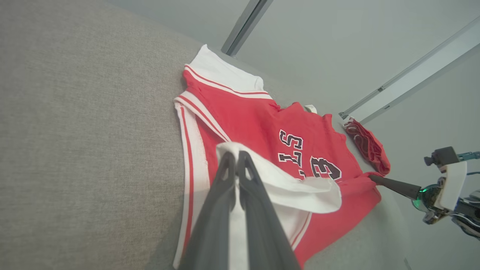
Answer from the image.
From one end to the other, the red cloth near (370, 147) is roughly 174 mm.
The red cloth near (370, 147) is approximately 53 mm in width.
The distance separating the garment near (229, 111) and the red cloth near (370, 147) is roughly 444 mm.
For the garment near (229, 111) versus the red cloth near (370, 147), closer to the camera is the garment.
